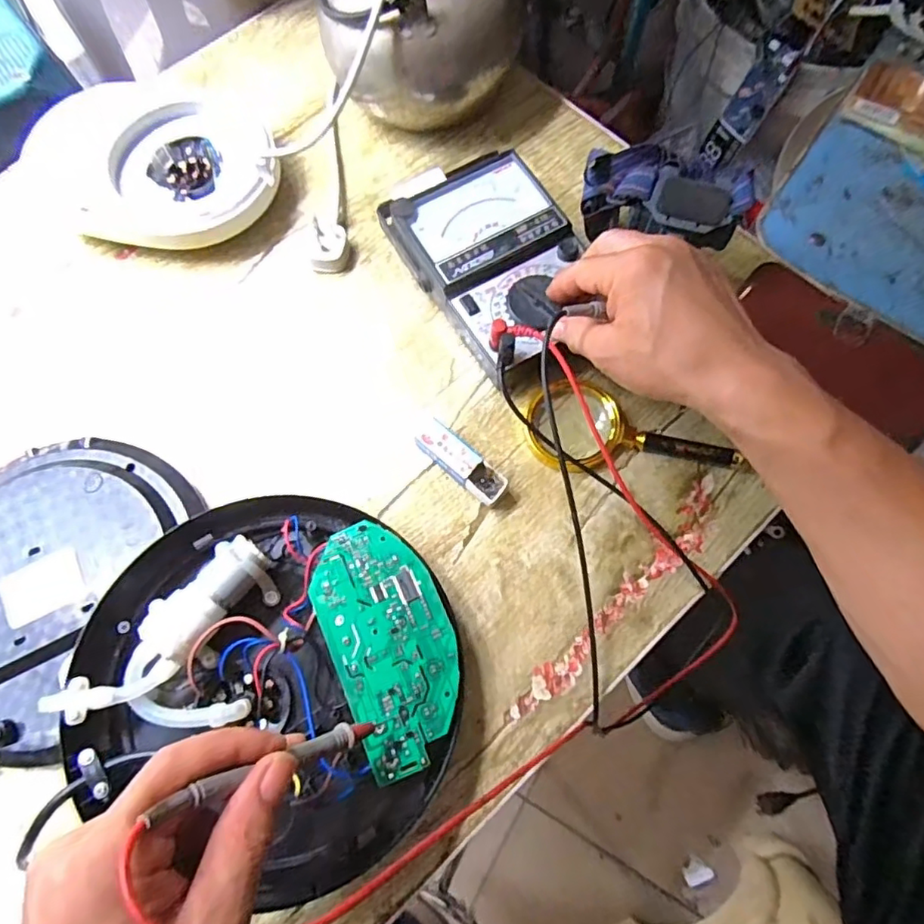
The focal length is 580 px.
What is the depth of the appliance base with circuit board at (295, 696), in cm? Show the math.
Opposite edges: (260, 497), (260, 909)
Actual size ≈ 25.3 cm
Size in the image = 909 - 497 = 412 px
Depth = focal length × actual size / size in the image = 580 × 25.3 / 412 = 35.6 cm
